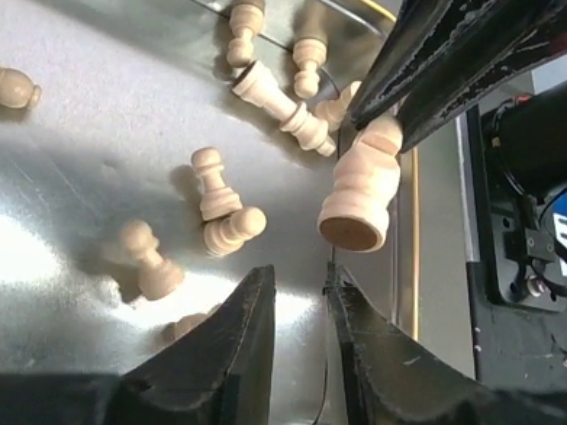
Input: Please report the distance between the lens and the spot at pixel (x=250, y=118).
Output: About 0.260 m from the camera.
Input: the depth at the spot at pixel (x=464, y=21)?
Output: 0.119 m.
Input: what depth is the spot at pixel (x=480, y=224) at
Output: Somewhere near 0.340 m.
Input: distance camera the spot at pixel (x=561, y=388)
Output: Depth: 0.034 m.
